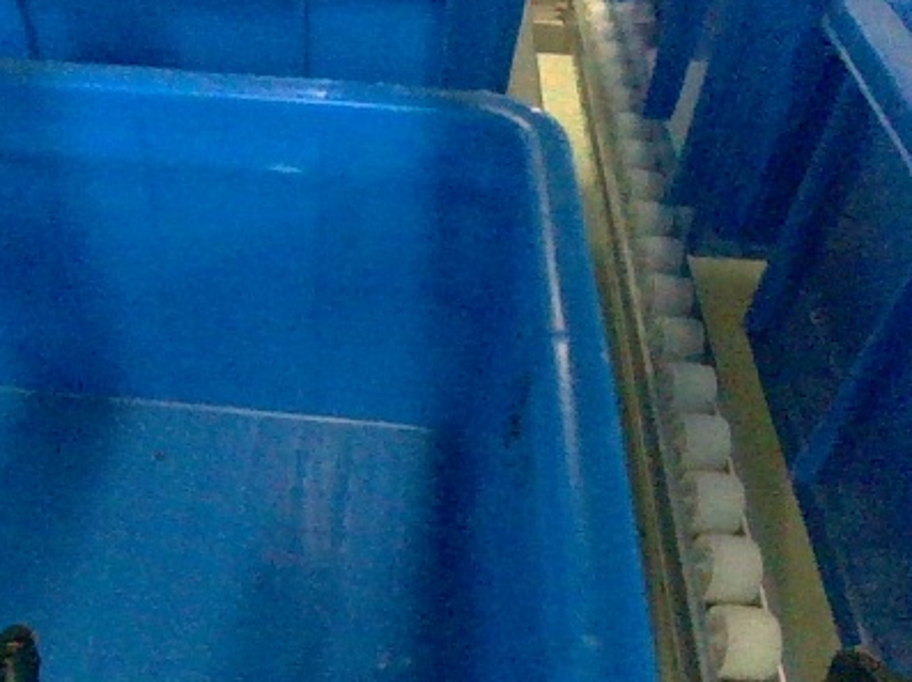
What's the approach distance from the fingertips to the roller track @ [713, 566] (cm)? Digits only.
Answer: 24.4
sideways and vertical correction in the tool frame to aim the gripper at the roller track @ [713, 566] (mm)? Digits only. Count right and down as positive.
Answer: [+154, +176]
